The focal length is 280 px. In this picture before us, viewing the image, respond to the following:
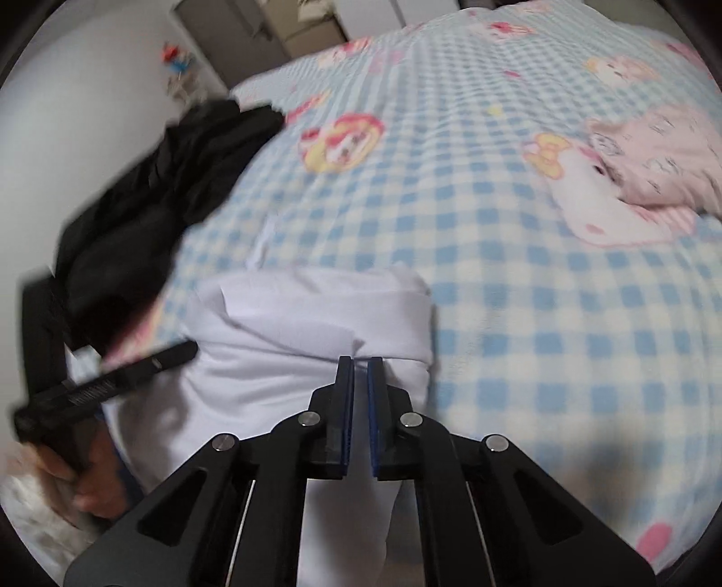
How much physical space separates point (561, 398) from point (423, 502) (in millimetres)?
90

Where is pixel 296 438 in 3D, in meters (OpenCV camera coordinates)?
(-0.017, 0.040, 0.068)

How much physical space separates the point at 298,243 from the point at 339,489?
0.187 m

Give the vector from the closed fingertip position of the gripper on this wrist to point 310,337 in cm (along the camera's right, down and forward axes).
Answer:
(-2.6, -1.5, 0.8)

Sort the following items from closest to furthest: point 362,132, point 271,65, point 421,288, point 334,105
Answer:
1. point 421,288
2. point 362,132
3. point 334,105
4. point 271,65

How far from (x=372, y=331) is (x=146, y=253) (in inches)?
12.15

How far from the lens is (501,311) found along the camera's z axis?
0.427 ft

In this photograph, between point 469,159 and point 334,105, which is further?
point 334,105

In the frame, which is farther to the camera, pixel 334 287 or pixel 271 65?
pixel 271 65

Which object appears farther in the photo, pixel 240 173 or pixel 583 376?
pixel 240 173

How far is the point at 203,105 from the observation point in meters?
0.440

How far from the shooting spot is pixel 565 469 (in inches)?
3.02

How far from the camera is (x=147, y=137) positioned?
60.11 inches

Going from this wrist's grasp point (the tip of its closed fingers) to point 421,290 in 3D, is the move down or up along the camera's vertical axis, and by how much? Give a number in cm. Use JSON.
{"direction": "up", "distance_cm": 3.8}

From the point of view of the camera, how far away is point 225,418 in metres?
0.142

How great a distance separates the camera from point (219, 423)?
141mm

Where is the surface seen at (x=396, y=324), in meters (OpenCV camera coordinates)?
(0.017, 0.014, 0.128)

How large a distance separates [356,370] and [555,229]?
153mm

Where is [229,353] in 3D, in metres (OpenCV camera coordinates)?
(-0.079, 0.037, 0.154)

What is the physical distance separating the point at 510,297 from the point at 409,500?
0.112 metres

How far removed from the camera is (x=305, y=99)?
590 mm

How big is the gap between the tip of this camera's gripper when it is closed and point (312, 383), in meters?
0.027

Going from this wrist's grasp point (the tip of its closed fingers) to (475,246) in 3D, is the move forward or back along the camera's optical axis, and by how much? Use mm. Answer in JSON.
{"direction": "forward", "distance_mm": 26}

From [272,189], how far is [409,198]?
0.516ft

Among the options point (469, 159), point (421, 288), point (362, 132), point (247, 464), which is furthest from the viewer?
point (362, 132)

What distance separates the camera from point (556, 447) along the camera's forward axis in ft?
0.275

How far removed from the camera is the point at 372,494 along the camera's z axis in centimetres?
9.2
